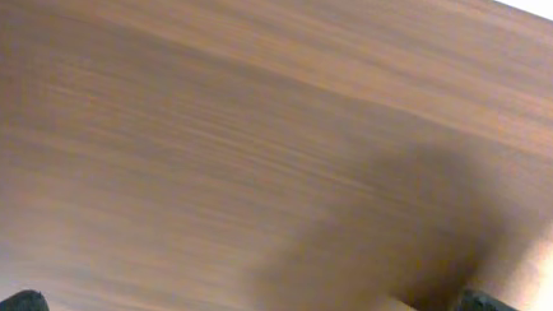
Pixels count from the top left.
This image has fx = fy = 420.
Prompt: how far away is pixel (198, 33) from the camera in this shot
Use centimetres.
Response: Approx. 40.4 centimetres

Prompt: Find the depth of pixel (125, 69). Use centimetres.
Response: Approx. 38.8 centimetres

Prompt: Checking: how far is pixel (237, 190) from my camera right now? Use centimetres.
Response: Approx. 39.9 centimetres

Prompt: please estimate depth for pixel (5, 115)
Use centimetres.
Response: Approx. 36.5 centimetres

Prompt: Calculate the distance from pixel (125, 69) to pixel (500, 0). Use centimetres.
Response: Approx. 40.5 centimetres

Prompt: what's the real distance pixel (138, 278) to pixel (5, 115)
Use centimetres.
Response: Approx. 19.3 centimetres

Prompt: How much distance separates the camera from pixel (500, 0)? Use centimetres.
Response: Approx. 46.6 centimetres

